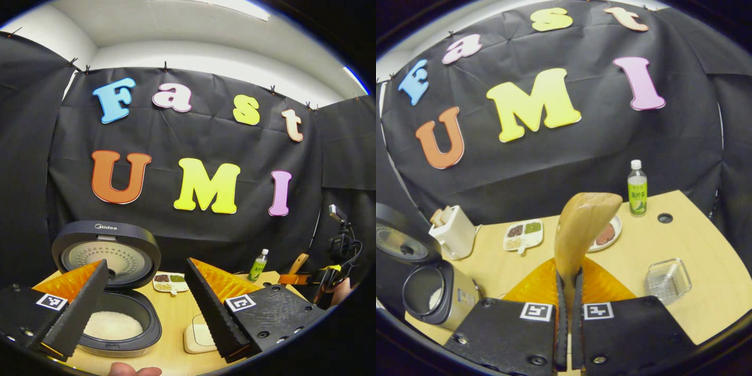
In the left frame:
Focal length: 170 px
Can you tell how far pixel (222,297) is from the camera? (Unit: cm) ~8.0 cm
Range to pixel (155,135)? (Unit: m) ~0.817 m
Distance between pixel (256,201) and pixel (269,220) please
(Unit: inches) ~6.0 in
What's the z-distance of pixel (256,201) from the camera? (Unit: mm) ~887 mm
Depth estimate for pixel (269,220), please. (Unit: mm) ~870 mm
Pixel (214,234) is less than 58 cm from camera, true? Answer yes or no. no
